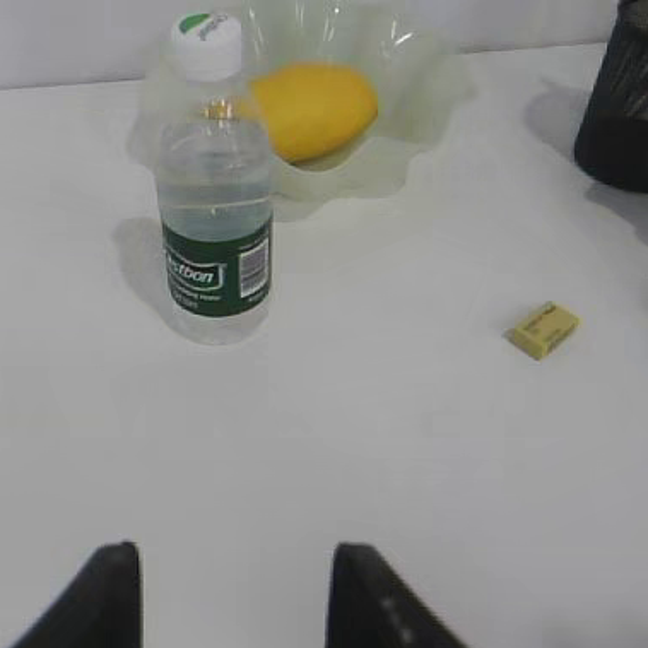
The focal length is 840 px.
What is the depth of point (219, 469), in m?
0.41
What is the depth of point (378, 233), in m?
0.53
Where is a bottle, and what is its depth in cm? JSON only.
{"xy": [211, 166], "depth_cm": 39.2}
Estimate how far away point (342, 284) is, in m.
0.50
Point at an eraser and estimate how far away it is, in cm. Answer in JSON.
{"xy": [542, 332], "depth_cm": 45.3}
